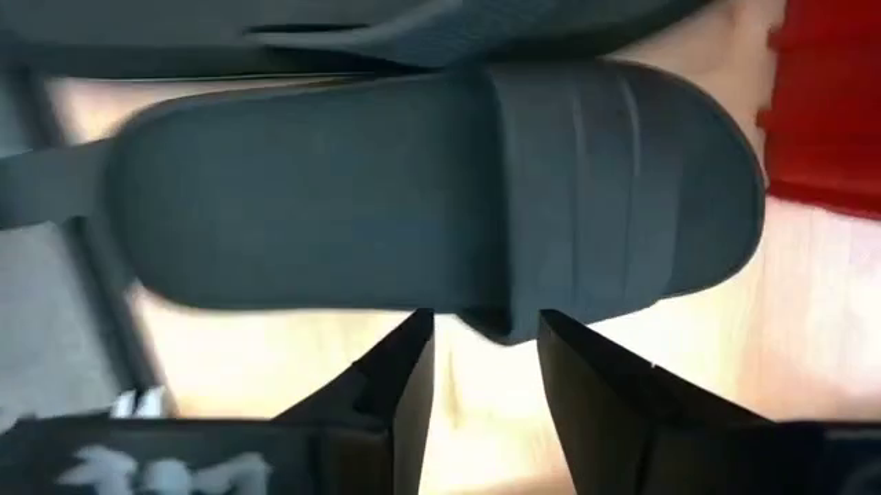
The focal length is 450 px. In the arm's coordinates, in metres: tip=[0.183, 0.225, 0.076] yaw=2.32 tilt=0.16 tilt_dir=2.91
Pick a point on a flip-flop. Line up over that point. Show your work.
Flip-flop: pixel (555, 150)
Going straight down, the gripper lands at: (444, 245)
Gap right in the image ≈ 0.035 m
Gap up in the image ≈ 0.039 m
Image right, in the arm's axes = (cos(yaw), sin(yaw)) = (cos(2.32), sin(2.32)) = (-0.681, 0.732)
Image up, in the arm's axes = (-sin(yaw), cos(yaw)) = (-0.732, -0.681)
Move = gap right × image right + gap up × image up = 0.035 × (-0.681, 0.732) + 0.039 × (-0.732, -0.681) = (-0.052, -0.001) m
Target = tip + move = (0.183, 0.225) + (-0.052, -0.001) = (0.131, 0.224) m
Length of the move = √((-0.052)² + (-0.001)²) = 0.052 m
Lined up before moving (within 0.02 m)? 0.052 ≥ 0.02, so no
